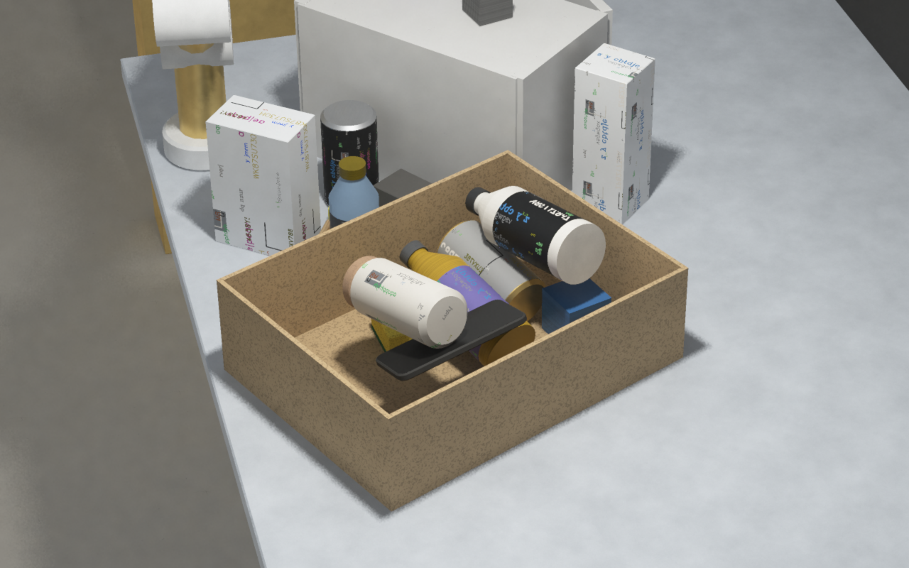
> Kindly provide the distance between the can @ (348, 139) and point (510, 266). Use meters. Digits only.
0.28
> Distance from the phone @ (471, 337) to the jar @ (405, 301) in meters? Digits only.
0.08
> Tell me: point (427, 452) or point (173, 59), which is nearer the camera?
point (427, 452)
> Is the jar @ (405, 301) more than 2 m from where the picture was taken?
Yes.
